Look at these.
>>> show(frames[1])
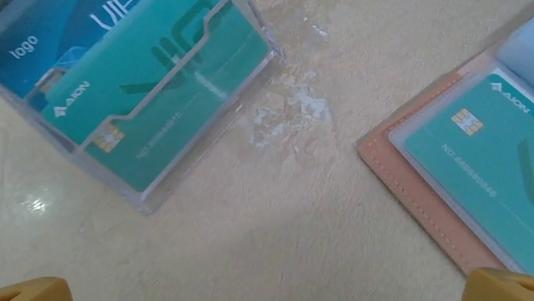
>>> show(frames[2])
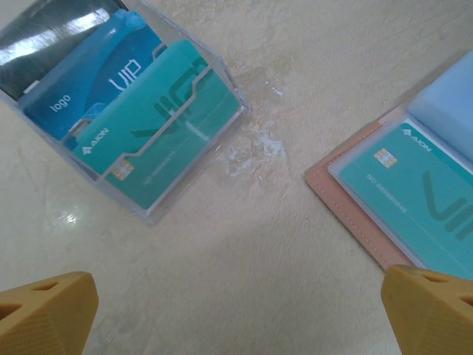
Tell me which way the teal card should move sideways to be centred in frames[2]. left
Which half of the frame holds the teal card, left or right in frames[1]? right
